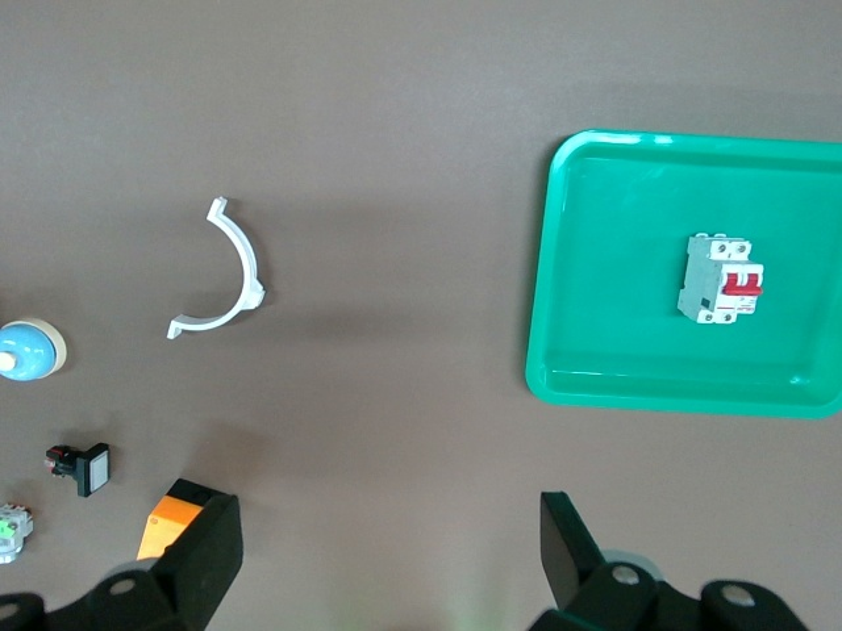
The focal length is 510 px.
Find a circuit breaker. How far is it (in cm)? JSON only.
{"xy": [724, 283], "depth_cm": 43.2}
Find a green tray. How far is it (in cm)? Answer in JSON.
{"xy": [629, 193], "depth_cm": 47.7}
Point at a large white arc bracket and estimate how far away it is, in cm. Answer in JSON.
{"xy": [253, 292], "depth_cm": 49.6}
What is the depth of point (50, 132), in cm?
47.0
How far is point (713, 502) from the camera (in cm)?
57.7
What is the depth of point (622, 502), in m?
0.58
